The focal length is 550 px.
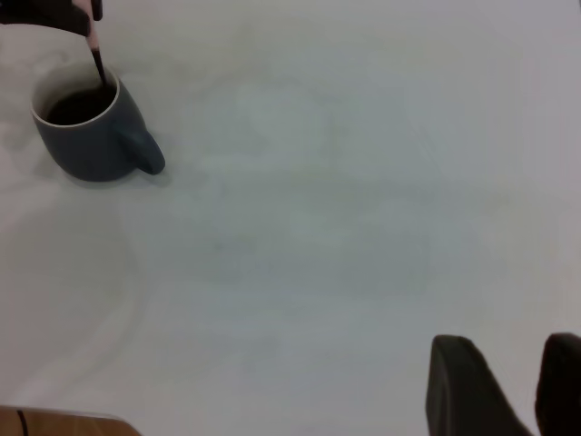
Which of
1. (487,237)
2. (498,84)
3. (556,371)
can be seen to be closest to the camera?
(556,371)

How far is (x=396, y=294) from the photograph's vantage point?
0.505 metres

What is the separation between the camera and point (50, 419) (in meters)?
0.452

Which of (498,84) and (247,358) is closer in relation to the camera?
(247,358)

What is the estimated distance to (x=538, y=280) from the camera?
514mm

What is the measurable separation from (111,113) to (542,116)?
45.4 cm

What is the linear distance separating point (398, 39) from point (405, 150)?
0.548ft

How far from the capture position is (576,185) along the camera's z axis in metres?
0.567

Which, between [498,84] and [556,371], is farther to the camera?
[498,84]

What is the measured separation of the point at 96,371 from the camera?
0.469 metres

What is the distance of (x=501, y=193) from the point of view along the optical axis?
22.13 inches

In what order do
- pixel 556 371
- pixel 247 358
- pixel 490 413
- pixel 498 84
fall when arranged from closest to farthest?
1. pixel 490 413
2. pixel 556 371
3. pixel 247 358
4. pixel 498 84

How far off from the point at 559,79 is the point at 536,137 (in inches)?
3.83

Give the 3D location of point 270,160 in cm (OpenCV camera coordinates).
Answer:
(-1.5, -6.6, 58.1)

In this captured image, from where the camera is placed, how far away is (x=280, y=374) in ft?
1.537

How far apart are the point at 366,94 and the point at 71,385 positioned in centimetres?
42.4

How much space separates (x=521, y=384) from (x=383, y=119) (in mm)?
301

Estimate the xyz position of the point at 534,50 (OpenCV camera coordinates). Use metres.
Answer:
(0.296, -0.205, 0.664)

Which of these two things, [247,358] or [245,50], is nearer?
[247,358]

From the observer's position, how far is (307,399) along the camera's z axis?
0.459 metres

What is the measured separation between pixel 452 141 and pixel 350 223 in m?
0.154

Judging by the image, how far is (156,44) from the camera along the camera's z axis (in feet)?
2.181

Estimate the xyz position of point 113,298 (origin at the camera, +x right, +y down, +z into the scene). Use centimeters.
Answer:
(-15.6, 6.9, 50.2)
